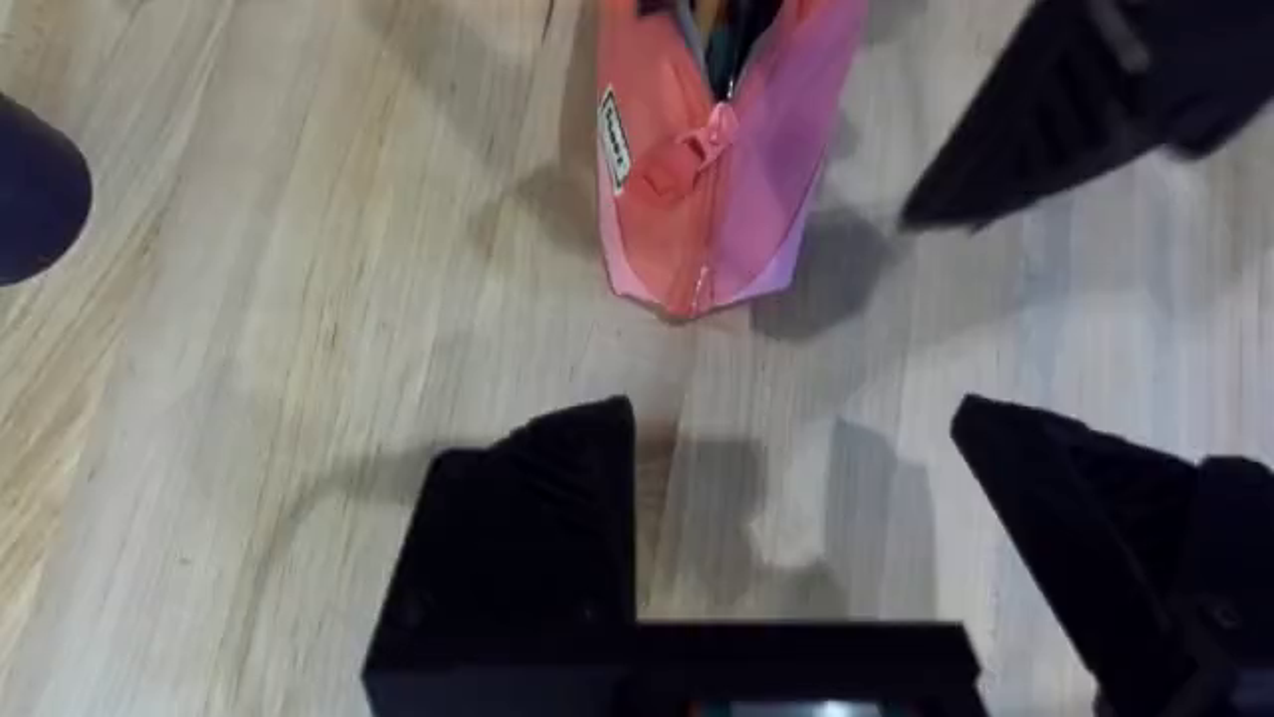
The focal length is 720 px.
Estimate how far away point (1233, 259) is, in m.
0.328
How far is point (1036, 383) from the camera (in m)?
0.312
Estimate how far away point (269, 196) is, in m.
0.308
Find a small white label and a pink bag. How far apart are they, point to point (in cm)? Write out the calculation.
Small white label: at (612, 138), depth ~ 27.8 cm
Pink bag: at (709, 162), depth ~ 22.3 cm
Offset in the image plane ~ 4.0 cm
Depth offset = 27.8 - 22.3 = 5.5 cm
Straight-line distance = sqrt(offset in the image plane**2 + depth offset**2) = sqrt(4.0**2 + 5.5**2) = 6.8 cm
